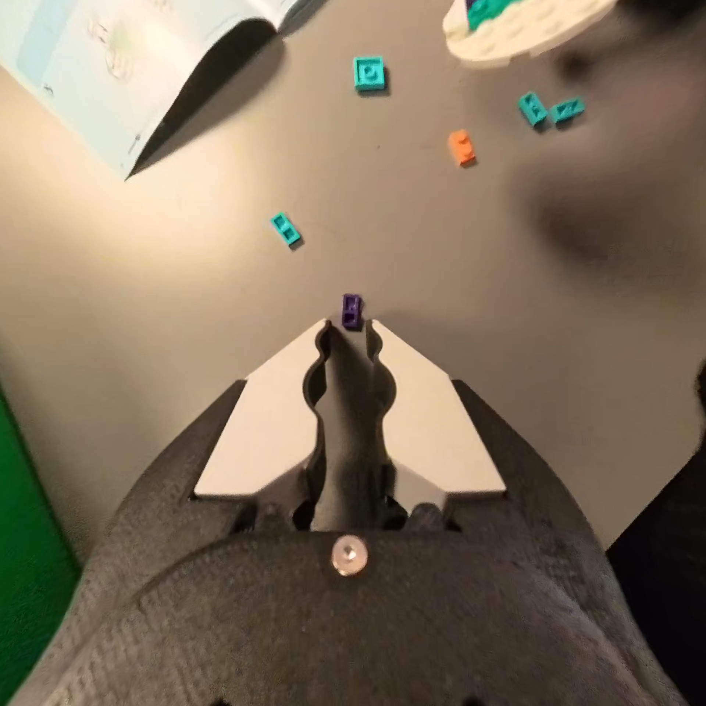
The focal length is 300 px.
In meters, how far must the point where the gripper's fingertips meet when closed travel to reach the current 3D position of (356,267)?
0.031

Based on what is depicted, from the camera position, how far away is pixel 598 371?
0.514 ft

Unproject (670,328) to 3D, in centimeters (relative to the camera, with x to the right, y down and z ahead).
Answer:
(17.0, -1.3, 15.9)

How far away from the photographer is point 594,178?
0.164 m

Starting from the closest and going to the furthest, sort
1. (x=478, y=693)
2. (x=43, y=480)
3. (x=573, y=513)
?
(x=478, y=693) < (x=573, y=513) < (x=43, y=480)

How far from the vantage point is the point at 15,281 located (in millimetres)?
154

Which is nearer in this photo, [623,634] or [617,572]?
[623,634]

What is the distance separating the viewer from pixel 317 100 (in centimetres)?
16.4

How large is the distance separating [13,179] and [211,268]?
0.116 metres

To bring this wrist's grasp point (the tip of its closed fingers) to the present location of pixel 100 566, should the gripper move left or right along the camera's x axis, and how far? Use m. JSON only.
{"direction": "left", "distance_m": 0.044}

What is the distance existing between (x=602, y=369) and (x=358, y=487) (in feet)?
0.467

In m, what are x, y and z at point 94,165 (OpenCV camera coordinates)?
(-0.139, -0.101, 0.159)

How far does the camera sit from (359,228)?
0.160 meters

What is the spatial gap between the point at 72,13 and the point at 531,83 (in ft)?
0.801

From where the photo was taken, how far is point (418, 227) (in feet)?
0.527

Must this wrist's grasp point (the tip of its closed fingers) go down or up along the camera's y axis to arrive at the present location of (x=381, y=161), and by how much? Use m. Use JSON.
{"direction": "up", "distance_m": 0.090}

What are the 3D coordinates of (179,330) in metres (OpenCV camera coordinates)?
(-0.090, -0.012, 0.154)

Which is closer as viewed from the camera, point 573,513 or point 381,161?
point 573,513

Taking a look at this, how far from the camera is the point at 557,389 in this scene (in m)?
0.156

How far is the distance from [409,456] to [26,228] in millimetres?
223

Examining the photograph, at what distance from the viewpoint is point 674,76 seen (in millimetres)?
169

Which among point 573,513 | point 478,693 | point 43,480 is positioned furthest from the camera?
point 43,480

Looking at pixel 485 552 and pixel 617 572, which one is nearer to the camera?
pixel 485 552

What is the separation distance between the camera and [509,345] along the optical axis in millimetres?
157

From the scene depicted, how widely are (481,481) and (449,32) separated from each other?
0.149 metres

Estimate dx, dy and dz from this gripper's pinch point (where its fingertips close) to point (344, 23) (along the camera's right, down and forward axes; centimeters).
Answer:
(-0.5, -17.1, 1.5)

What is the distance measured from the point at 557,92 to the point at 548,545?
0.229 meters
